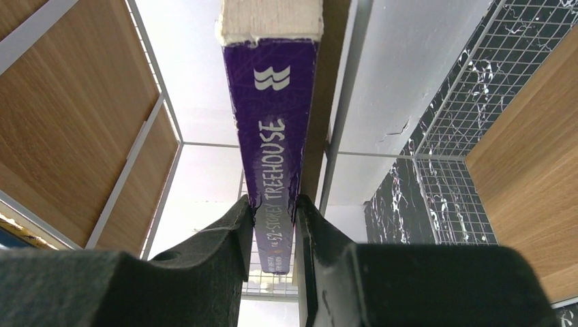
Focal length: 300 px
[INFO] farther from viewpoint the spot at pixel 200,221 vs the spot at pixel 193,259: The spot at pixel 200,221
[INFO] the spot at pixel 373,216 distance from lens: 84.5 centimetres
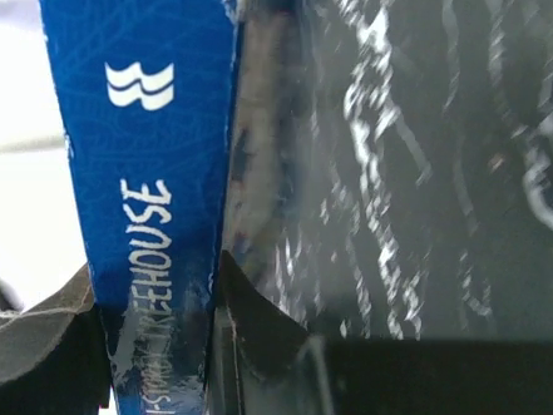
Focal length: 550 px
[INFO] farther from viewpoint the spot at pixel 104,128 vs the spot at pixel 358,235: The spot at pixel 358,235
[INFO] the spot at pixel 144,176 distance from lens: 7.6 centimetres
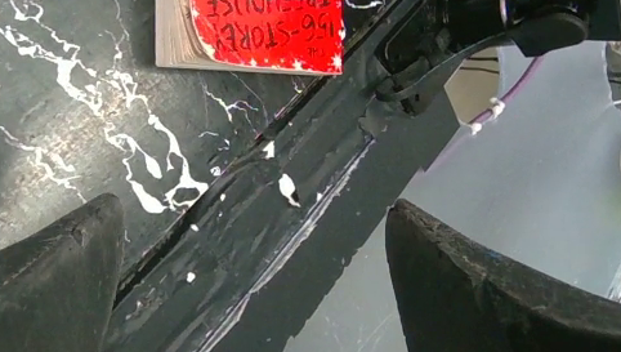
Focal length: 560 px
[INFO] farther from viewpoint the spot at pixel 50,294 vs the spot at pixel 141,4: The spot at pixel 141,4
[INFO] the spot at pixel 171,52 distance from lens: 29.8 centimetres
